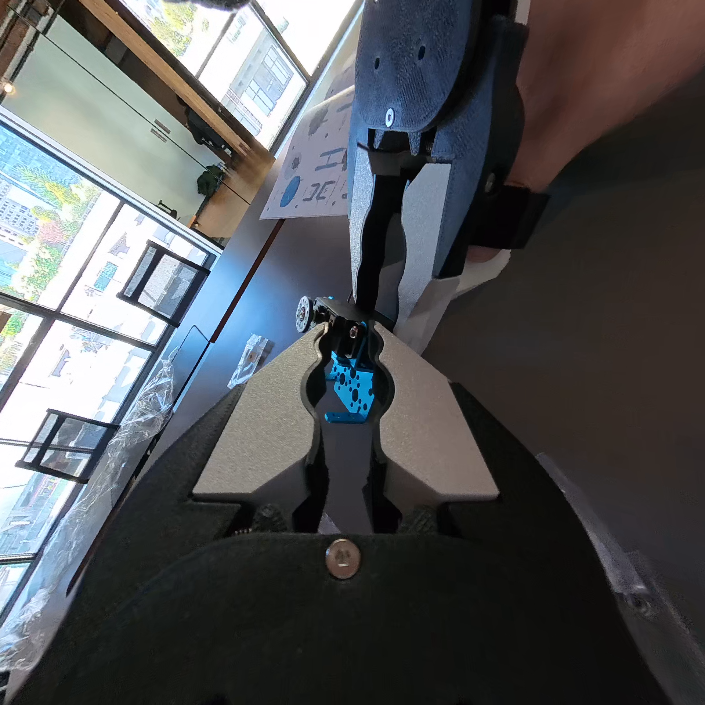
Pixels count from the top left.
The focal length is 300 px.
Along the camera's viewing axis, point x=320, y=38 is 313 cm out.
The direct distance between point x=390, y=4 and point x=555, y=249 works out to 12 cm.
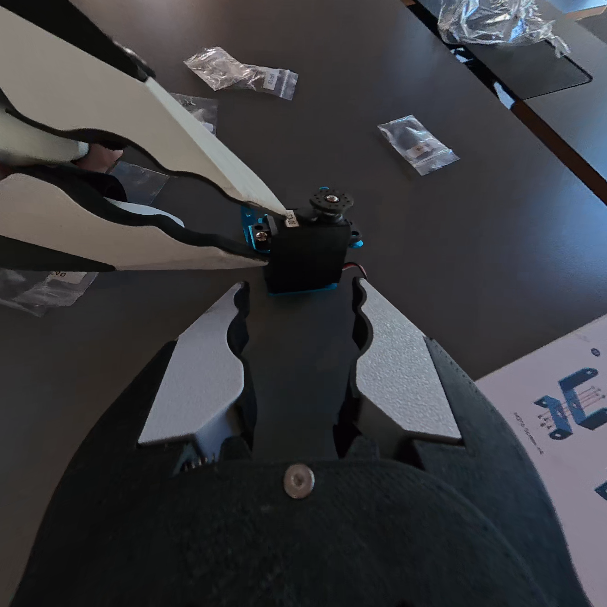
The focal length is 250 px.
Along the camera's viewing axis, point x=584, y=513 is 12 cm out.
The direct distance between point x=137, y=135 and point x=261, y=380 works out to 12 cm.
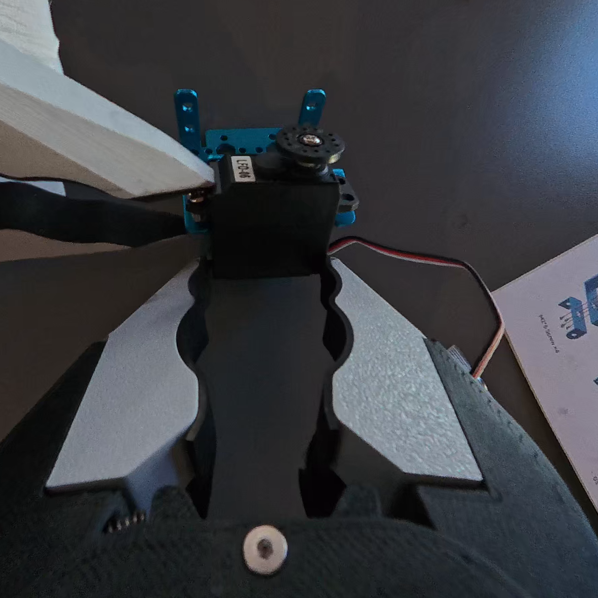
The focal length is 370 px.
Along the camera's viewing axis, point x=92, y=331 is 14 cm out.
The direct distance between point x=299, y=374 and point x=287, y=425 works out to 2 cm.
